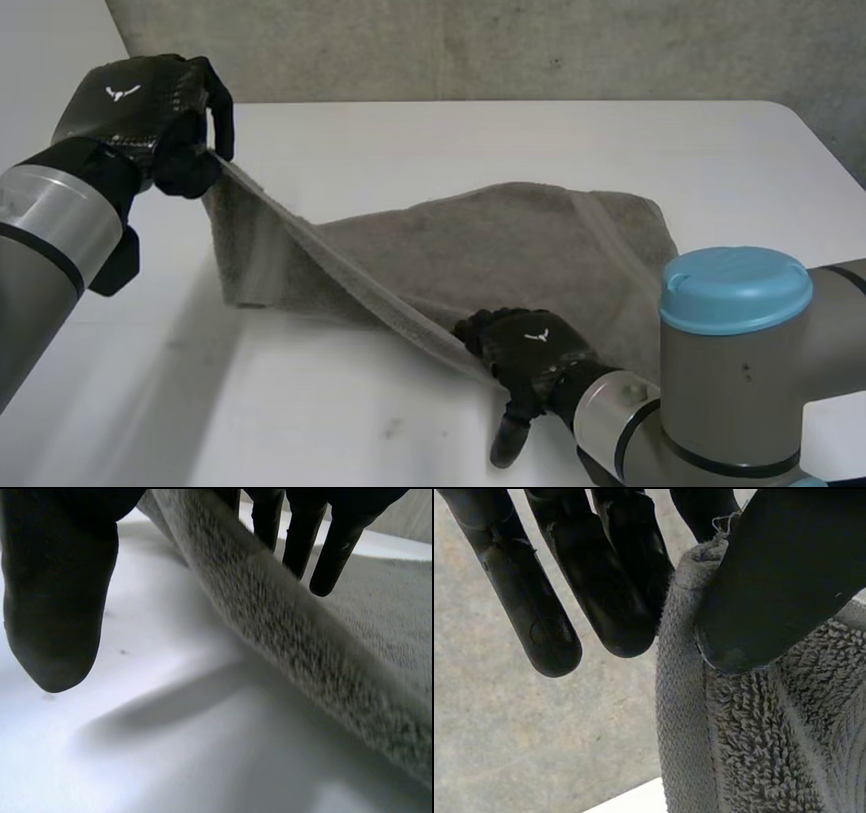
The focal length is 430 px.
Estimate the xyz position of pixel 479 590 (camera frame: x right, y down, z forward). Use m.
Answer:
(-0.248, -0.087, 0.642)

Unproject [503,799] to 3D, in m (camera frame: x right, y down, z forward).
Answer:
(-0.223, 0.227, 0.660)

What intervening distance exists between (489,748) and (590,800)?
0.580 ft

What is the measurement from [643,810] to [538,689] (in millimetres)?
240

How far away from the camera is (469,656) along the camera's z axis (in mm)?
643

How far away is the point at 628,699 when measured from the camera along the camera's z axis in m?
0.694

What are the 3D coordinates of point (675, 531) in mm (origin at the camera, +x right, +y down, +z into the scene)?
(43, -200, 716)

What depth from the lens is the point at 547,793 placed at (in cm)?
67.4

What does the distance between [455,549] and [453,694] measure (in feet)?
0.688

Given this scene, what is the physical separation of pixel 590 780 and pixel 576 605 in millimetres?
279

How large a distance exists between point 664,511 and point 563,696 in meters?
0.343

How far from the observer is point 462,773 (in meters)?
0.647

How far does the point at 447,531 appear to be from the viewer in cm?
63.1

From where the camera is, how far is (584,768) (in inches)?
26.92

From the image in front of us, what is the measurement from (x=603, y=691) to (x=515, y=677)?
13.4 centimetres

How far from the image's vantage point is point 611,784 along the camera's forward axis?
69.4 cm

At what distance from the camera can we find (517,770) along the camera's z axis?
2.175ft

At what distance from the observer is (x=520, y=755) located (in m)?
0.663
